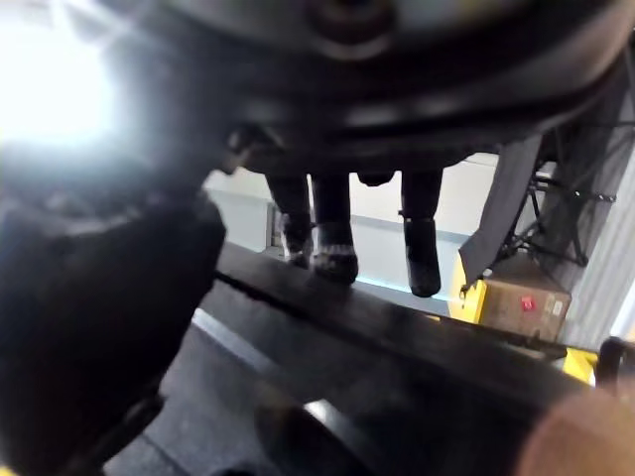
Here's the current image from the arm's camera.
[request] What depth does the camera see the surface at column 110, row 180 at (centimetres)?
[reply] 4.8 cm.
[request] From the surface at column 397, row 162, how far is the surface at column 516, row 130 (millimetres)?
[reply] 23 mm.
